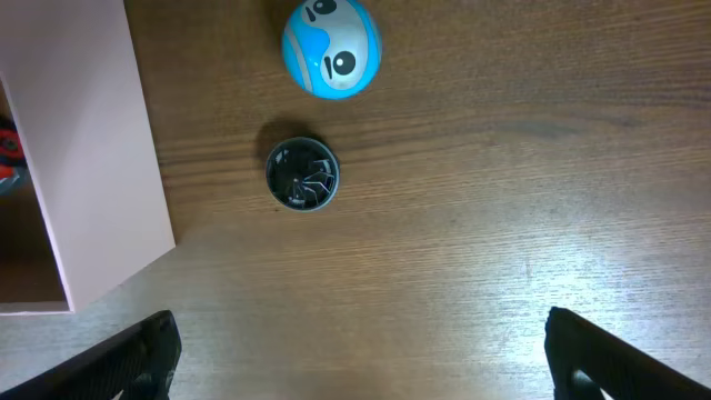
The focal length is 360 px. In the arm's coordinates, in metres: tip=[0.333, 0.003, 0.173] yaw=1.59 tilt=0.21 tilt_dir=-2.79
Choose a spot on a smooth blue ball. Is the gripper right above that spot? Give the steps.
Smooth blue ball: at (331, 46)
Where the gripper would land: (370, 190)
Error right in the image ≈ -0.020 m
Error up in the image ≈ 0.091 m
Image right, in the arm's axes = (cos(yaw), sin(yaw)) = (cos(1.59), sin(1.59)) = (-0.019, 1.000)
Image up, in the arm's axes = (-sin(yaw), cos(yaw)) = (-1.000, -0.019)
Move = error right × image right + error up × image up = -0.020 × (-0.019, 1.000) + 0.091 × (-1.000, -0.019) = (-0.091, -0.022) m
Target = tip + move = (0.333, 0.003) + (-0.091, -0.022) = (0.242, -0.019) m
Distance to move = √((-0.091)² + (-0.022)²) = 0.094 m
Lined up (within 0.02 m)? 0.094 ≥ 0.02, so no
